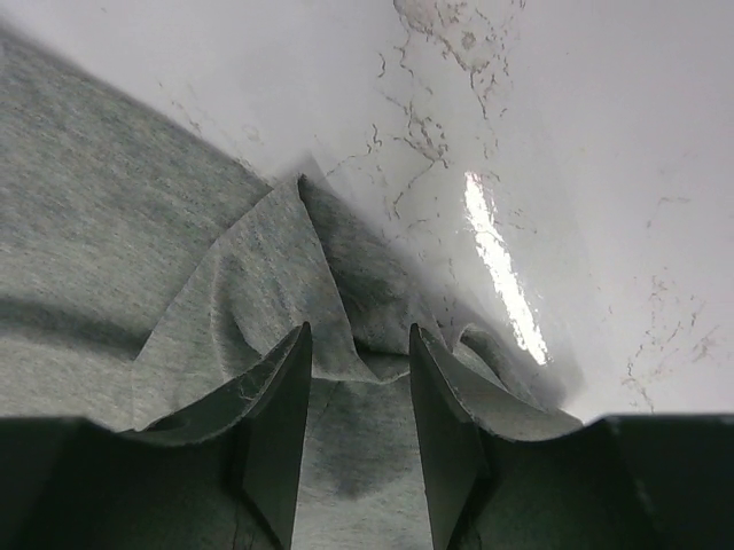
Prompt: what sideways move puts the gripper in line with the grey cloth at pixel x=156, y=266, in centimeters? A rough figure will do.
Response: Left 8 centimeters

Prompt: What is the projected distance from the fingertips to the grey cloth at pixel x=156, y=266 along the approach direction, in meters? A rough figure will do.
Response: Approx. 0.04 meters

